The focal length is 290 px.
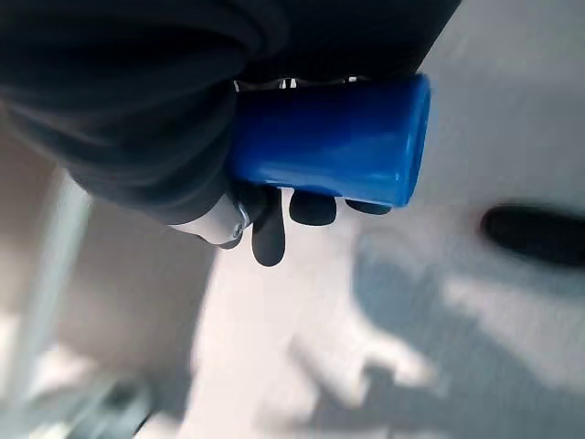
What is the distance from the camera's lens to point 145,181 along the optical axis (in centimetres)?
6.8

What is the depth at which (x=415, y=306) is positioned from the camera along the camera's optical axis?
40.4 cm

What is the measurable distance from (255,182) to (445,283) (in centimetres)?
38.2

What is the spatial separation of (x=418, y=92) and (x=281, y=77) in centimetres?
3.9

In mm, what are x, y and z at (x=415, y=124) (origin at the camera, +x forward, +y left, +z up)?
(77, -36, 29)

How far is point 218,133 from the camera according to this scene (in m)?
0.073

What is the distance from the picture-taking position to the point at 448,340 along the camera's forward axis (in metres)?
0.387

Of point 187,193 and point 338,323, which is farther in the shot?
point 338,323

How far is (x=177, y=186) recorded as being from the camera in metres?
0.074

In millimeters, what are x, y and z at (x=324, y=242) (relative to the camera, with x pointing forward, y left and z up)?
(454, -72, -14)

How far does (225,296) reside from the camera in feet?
1.520

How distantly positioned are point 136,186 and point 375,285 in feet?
1.329

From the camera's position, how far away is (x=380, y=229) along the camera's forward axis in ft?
1.411

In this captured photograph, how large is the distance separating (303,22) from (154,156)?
0.044 meters

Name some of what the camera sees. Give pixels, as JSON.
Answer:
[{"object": "blue handle", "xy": [329, 139]}]

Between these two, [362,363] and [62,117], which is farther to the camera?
[362,363]

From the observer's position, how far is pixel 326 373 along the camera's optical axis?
16.74 inches

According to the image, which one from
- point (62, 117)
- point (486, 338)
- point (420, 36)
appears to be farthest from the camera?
point (486, 338)
